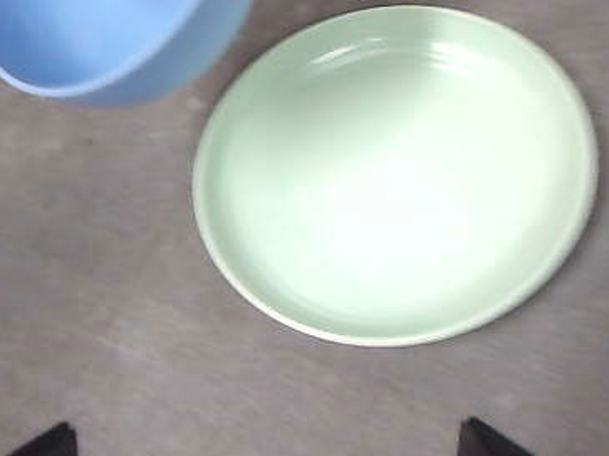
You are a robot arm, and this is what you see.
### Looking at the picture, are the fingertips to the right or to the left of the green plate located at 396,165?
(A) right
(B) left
(B)

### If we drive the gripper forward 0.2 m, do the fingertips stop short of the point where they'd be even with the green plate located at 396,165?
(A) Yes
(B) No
(A)

